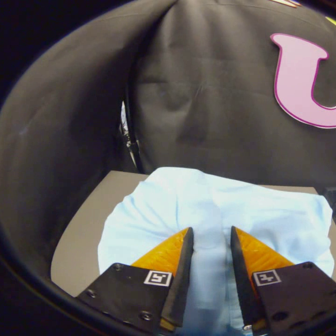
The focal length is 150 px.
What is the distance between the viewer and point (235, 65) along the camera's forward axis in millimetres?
248

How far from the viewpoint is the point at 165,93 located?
31.1 cm

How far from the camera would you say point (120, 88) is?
256 mm

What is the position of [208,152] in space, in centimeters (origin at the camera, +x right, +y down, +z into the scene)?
(11.1, -5.1, 41.4)

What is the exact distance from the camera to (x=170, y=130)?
36.7 centimetres

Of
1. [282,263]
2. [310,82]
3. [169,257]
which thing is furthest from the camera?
[310,82]

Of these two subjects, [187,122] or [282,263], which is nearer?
[282,263]

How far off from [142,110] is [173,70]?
5.00 inches

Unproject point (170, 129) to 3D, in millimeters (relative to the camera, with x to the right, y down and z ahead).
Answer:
(1, -107, 364)

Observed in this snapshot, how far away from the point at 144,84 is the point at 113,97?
0.087 meters

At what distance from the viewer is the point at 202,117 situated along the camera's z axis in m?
0.348

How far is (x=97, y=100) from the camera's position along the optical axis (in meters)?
0.214

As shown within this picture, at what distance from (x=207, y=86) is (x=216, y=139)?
6.42 inches

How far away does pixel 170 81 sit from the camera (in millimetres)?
291

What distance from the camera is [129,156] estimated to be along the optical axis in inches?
15.80

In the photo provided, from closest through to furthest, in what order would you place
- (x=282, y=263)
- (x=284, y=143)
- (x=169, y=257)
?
(x=282, y=263) < (x=169, y=257) < (x=284, y=143)

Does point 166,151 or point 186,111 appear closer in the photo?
point 186,111

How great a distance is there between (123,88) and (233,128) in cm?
28.7

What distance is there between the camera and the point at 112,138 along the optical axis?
1.022ft

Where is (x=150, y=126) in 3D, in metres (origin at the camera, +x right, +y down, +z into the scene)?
(-0.046, -0.115, 0.363)

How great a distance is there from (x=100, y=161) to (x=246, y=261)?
0.969 feet

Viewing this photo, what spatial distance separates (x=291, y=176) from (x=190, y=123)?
369mm

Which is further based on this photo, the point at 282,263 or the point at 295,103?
the point at 295,103
